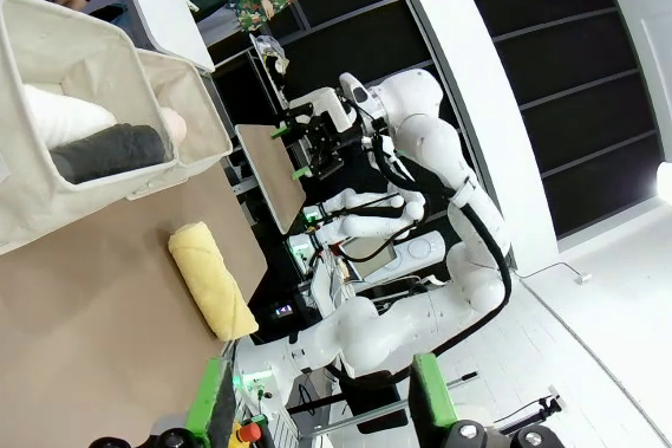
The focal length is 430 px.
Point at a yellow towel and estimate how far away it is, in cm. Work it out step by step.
Location: (216, 292)
Edge pixels: (182, 227), (239, 337)
Size in the image = sqrt((239 - 182)**2 + (337 - 227)**2) = 124 px
Physical size ~ 21.4 cm
Distance from the camera = focal length * physical size / size in the image = 430 * 21.4 / 124 = 74.2 cm
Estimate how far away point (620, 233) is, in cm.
400.7
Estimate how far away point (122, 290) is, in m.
0.544
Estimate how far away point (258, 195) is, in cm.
218.9
